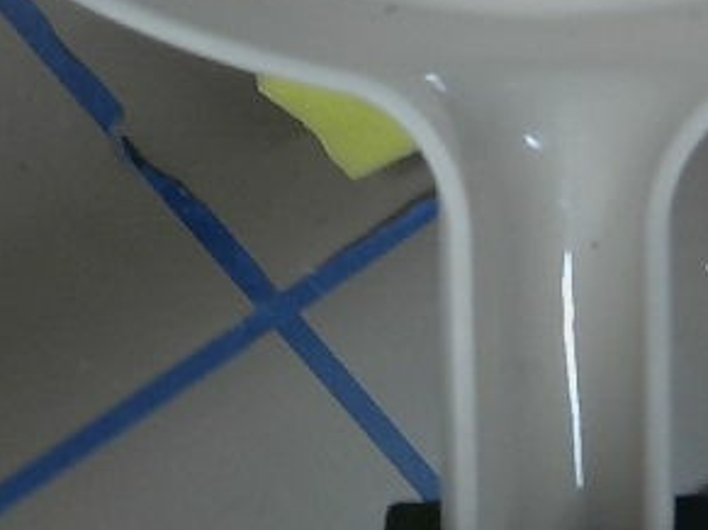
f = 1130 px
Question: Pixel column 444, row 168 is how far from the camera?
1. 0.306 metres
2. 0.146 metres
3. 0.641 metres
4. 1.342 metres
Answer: 2

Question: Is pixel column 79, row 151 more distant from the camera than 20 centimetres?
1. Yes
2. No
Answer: 1

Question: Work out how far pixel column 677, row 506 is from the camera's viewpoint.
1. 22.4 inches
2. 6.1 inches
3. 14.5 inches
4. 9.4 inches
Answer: 2

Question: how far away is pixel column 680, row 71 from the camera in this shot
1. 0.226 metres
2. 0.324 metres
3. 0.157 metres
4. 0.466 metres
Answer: 3

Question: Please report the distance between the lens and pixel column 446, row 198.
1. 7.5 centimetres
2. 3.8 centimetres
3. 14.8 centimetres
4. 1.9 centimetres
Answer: 3

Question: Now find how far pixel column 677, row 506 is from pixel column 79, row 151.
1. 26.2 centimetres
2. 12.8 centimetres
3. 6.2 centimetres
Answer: 1

